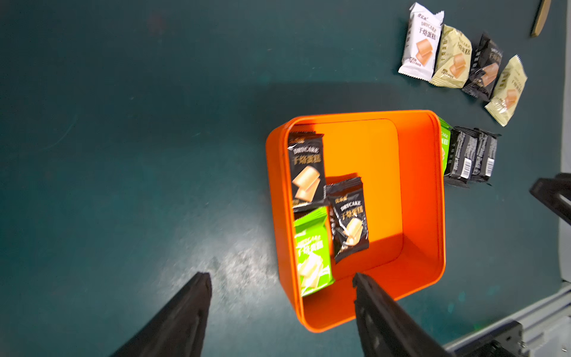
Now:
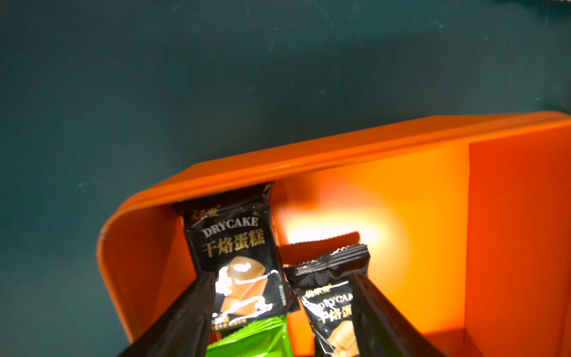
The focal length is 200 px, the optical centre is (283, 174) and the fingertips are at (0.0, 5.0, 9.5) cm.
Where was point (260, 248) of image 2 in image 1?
[317, 164]
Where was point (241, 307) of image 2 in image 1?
[305, 195]
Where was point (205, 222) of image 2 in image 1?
[294, 147]
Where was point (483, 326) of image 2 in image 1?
[410, 232]
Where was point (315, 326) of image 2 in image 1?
[338, 222]
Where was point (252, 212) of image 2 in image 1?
[316, 145]
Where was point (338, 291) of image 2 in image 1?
[352, 197]
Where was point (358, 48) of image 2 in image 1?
[345, 83]
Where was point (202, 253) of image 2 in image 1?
[293, 162]
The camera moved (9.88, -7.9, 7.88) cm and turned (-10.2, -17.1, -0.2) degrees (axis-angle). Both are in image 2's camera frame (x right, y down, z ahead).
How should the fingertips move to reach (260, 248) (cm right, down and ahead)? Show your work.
Match in image 1: (317, 164)
Lens distortion: small
Without the rotation = (317, 164) rotated by (10.2, 17.1, 0.2) degrees = (386, 125)
Disparity in x = 386 - 260 = 126 px
Pixels from centre = 386 - 283 = 103 px
Depth = (focal length * move right - pixels from centre * move ahead) / disparity = (200 * 9.88 - 103 * 7.88) / 126 = (1976 - 811.64) / 126 = 1164.36 / 126 = 9.2 cm
Right of the camera ~ -1.1 cm
Down from the camera ~ 3.2 cm
From the fingertips = (right, down, depth) - fingertips = (-1.1, 3.2, 9.2) - (0.0, 5.0, 9.5) = (-1.1, -1.8, -0.3) cm
Would the fingertips close on that exact spot? maybe
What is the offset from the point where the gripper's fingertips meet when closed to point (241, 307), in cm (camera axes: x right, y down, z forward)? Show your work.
Match in image 1: (305, 195)
Lens distortion: small
Without the rotation = (305, 195) rotated by (10.2, 17.1, 0.2) degrees = (369, 159)
Disparity in y = 159 - 307 = -148 px
Pixels from centre = 159 - 174 = -15 px
Depth = (focal length * move down - pixels from centre * move ahead) / disparity = (200 * (-7.9) - (-15) * 7.88) / (-148) = (-1580 - (-118.2)) / (-148) = -1461.8 / (-148) = 9.9 cm
Right of the camera ~ -2.1 cm
Down from the camera ~ 6.2 cm
From the fingertips = (right, down, depth) - fingertips = (-2.1, 6.2, 9.9) - (0.0, 5.0, 9.5) = (-2.1, 1.2, 0.4) cm
Would the fingertips close on that exact spot? maybe
